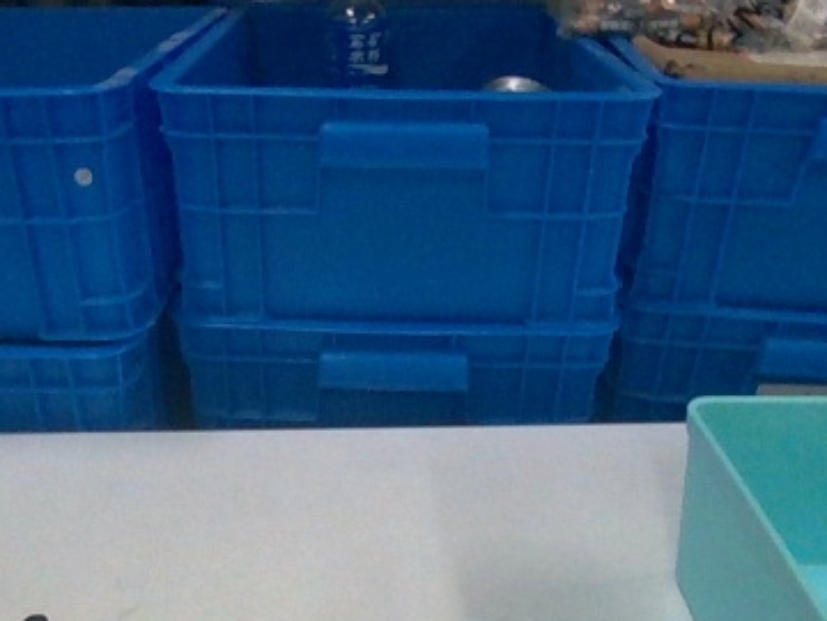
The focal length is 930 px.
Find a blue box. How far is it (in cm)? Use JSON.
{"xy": [263, 373], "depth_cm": 66.4}
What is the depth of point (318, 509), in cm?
54.1
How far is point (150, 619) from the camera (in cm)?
46.1
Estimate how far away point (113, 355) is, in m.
0.600
